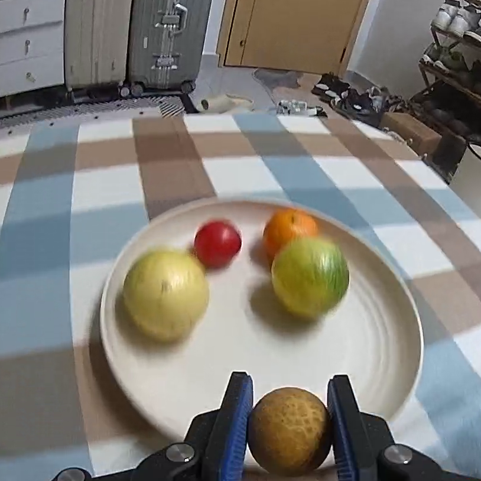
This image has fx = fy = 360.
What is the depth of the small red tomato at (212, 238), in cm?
29.1
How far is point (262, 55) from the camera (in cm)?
262.2
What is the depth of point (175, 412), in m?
0.204
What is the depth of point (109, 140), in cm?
40.4
